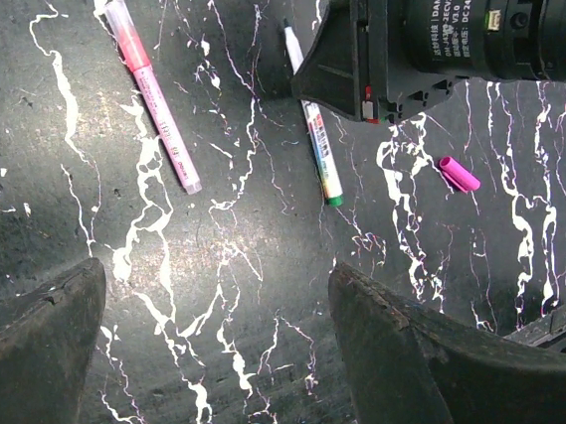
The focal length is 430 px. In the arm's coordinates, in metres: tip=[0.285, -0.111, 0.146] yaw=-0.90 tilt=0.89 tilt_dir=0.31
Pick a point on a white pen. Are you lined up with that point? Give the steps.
White pen: pixel (333, 193)
Going straight down, the gripper lands at: (136, 230)
Error right in the image ≈ 0.143 m
Error up in the image ≈ 0.021 m
Image right, in the arm's axes = (cos(yaw), sin(yaw)) = (cos(-0.90), sin(-0.90)) = (0.622, -0.783)
Image up, in the arm's axes = (-sin(yaw), cos(yaw)) = (0.783, 0.622)
Move = error right · image right + error up · image up = 0.143 · (0.622, -0.783) + 0.021 · (0.783, 0.622) = (0.105, -0.099) m
Target = tip + move = (0.285, -0.111) + (0.105, -0.099) = (0.390, -0.210) m
Distance to move = √(0.105² + (-0.099)²) = 0.144 m
Lined up (within 0.02 m)? 0.144 ≥ 0.02, so no
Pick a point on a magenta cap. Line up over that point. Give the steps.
Magenta cap: pixel (463, 180)
Going straight down, the gripper lands at: (136, 230)
Error right in the image ≈ 0.273 m
Error up in the image ≈ 0.032 m
Image right, in the arm's axes = (cos(yaw), sin(yaw)) = (cos(-0.90), sin(-0.90)) = (0.622, -0.783)
Image up, in the arm's axes = (-sin(yaw), cos(yaw)) = (0.783, 0.622)
Move = error right · image right + error up · image up = 0.273 · (0.622, -0.783) + 0.032 · (0.783, 0.622) = (0.195, -0.194) m
Target = tip + move = (0.285, -0.111) + (0.195, -0.194) = (0.480, -0.305) m
Distance to move = √(0.195² + (-0.194)²) = 0.275 m
Lined up before moving (within 0.02 m)? 0.275 ≥ 0.02, so no
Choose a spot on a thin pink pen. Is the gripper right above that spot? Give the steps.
Thin pink pen: pixel (119, 21)
Going straight down, the gripper lands at: (136, 230)
Error right in the image ≈ -0.011 m
Error up in the image ≈ 0.121 m
Image right, in the arm's axes = (cos(yaw), sin(yaw)) = (cos(-0.90), sin(-0.90)) = (0.622, -0.783)
Image up, in the arm's axes = (-sin(yaw), cos(yaw)) = (0.783, 0.622)
Move = error right · image right + error up · image up = -0.011 · (0.622, -0.783) + 0.121 · (0.783, 0.622) = (0.088, 0.084) m
Target = tip + move = (0.285, -0.111) + (0.088, 0.084) = (0.373, -0.027) m
Distance to move = √(0.088² + 0.084²) = 0.122 m
Lined up (within 0.02 m)? 0.122 ≥ 0.02, so no
